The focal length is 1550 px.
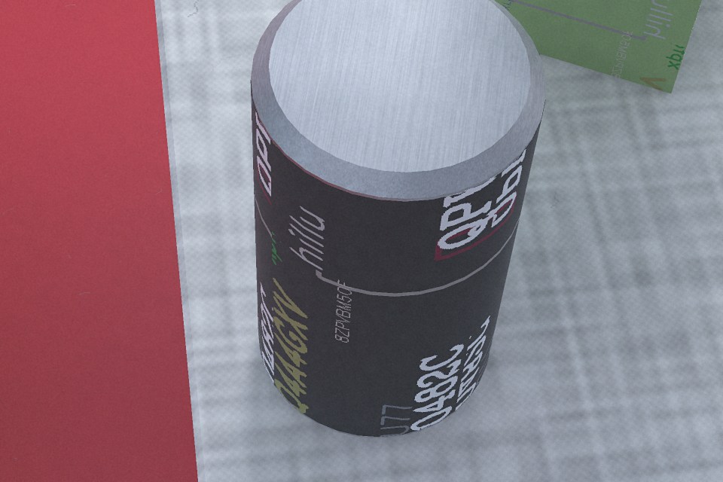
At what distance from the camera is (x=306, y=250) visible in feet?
1.170

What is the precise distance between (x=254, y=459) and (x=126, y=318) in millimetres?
858

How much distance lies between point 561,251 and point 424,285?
0.377ft

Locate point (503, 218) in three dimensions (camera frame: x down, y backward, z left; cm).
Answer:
(-0.5, -35.4, -3.2)

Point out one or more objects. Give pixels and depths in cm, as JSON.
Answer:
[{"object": "can", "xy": [387, 202], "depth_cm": 32.9}]

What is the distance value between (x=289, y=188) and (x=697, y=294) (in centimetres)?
16.5

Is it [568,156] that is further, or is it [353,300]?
[568,156]

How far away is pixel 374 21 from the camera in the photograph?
0.350 metres

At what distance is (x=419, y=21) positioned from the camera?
35.0cm

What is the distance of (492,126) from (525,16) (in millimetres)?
168

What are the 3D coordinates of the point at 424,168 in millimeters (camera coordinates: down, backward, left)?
(-15, -328, -13)

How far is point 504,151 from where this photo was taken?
0.334 m

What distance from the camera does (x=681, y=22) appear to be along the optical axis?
472 mm

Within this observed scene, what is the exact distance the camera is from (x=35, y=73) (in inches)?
55.20

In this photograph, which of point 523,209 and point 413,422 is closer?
point 413,422

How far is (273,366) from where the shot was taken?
1.385 feet

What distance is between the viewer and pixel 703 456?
429mm

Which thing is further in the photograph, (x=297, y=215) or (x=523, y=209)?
(x=523, y=209)
